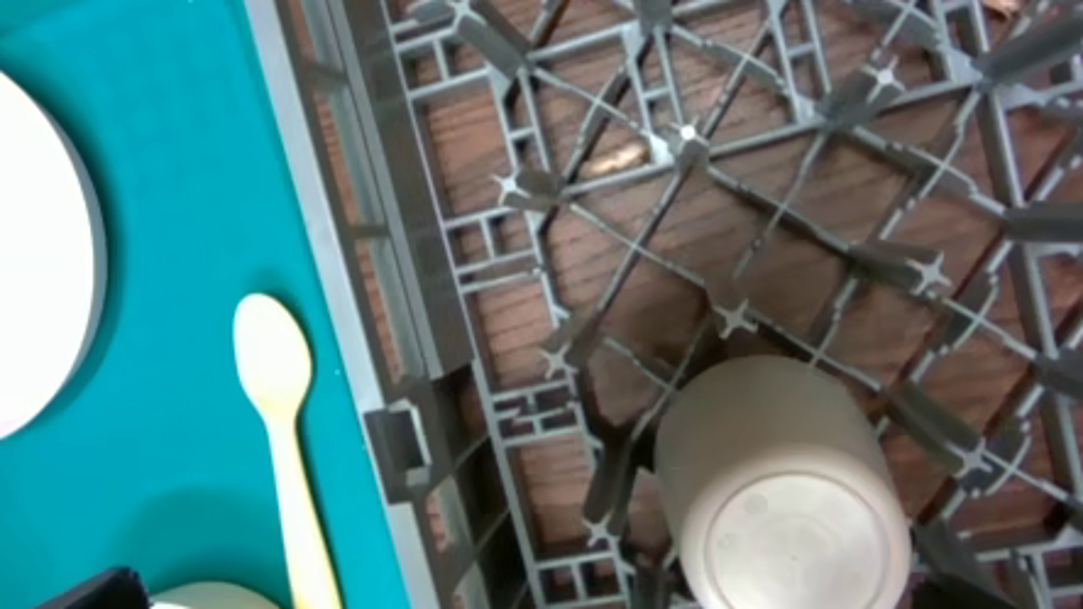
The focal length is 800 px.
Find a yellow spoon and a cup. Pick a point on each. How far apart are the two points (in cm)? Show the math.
Yellow spoon: pixel (270, 338), depth ≈ 33.9 cm
Cup: pixel (785, 514), depth ≈ 19.6 cm
Difference across the image ≈ 17.8 cm
Depth difference = 33.9 - 19.6 = 14.3 cm
Total distance = sqrt(difference across the image^2 + depth difference^2) = sqrt(17.8^2 + 14.3^2) = 22.8 cm
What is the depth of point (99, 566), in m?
0.385
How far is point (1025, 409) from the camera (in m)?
0.278
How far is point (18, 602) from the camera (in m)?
0.399
